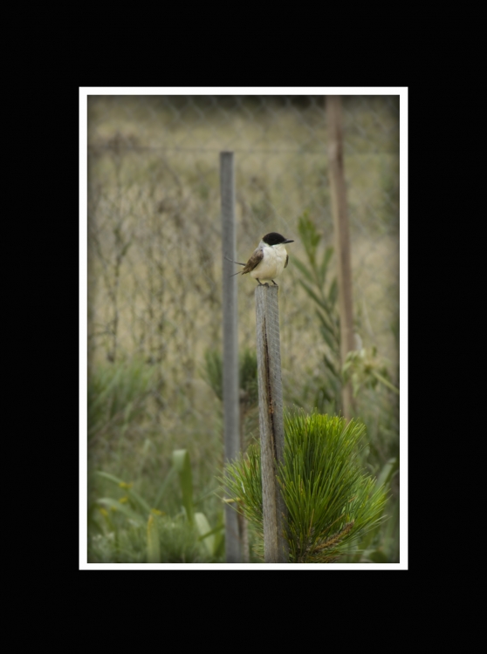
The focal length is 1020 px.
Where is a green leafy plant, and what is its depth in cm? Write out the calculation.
Location: (324, 313)
Edges: (306, 212), (332, 412)
Apparent size = √((332 − 306)² + (412 − 212)²) = 202 px
True size ≈ 53.6 cm
Depth = focal length × true size ÷ apparent size = 1020 × 53.6 ÷ 202 = 270.7 cm
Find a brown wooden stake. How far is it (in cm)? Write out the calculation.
Location: (339, 236)
Edges: (334, 95), (350, 417)
Apparent size = √((350 − 334)² + (417 − 95)²) = 322 px
True size ≈ 83.2 cm
Depth = focal length × true size ÷ apparent size = 1020 × 83.2 ÷ 322 = 263.6 cm
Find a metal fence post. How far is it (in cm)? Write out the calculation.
Location: (230, 340)
Edges: (227, 152), (234, 560)
Apparent size = √((234 − 227)² + (560 − 152)²) = 408 px
True size ≈ 102.7 cm
Depth = focal length × true size ÷ apparent size = 1020 × 102.7 ÷ 408 = 256.8 cm
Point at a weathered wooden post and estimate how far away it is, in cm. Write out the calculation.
Location: (271, 423)
Edges: (266, 284), (274, 562)
Apparent size = √((274 − 266)² + (562 − 284)²) = 278 px
True size ≈ 51.0 cm
Depth = focal length × true size ÷ apparent size = 1020 × 51.0 ÷ 278 = 187.1 cm
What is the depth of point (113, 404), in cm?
269.2
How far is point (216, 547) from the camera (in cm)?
260.8
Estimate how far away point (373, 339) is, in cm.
279.2
